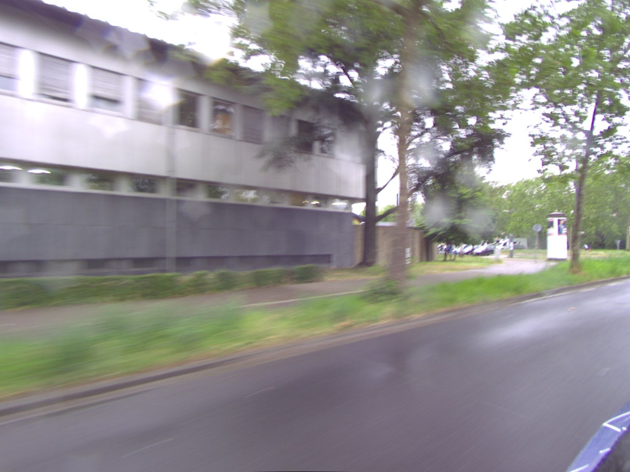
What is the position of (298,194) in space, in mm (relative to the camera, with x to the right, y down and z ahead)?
(-856, -2037, 19643)

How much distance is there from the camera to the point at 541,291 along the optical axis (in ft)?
36.3

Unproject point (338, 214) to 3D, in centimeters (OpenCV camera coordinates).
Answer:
(125, -113, 2134)

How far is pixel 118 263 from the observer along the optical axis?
14099 mm

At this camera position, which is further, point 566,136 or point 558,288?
point 566,136

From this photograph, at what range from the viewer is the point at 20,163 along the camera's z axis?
1226 cm

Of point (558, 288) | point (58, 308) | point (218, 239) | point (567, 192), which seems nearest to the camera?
point (58, 308)

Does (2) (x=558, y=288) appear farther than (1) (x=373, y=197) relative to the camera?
No

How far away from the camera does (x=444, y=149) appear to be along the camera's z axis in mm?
16408

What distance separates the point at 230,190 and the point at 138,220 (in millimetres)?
4170

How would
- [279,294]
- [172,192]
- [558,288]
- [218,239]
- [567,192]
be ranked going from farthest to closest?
1. [567,192]
2. [218,239]
3. [172,192]
4. [558,288]
5. [279,294]

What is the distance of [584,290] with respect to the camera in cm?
1206

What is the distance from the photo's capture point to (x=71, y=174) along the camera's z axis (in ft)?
43.3

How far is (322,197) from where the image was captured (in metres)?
21.8

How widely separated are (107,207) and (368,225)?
1120 centimetres

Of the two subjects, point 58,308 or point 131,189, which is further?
point 131,189

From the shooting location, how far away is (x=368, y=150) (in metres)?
15.6

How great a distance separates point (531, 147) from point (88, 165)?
52.5ft

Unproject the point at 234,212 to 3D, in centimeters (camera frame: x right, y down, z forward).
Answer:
(-357, -100, 1721)

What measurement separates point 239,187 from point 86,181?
611 cm

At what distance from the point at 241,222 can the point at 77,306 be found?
9455 millimetres

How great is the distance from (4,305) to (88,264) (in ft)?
18.8

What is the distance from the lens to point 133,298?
32.1 feet
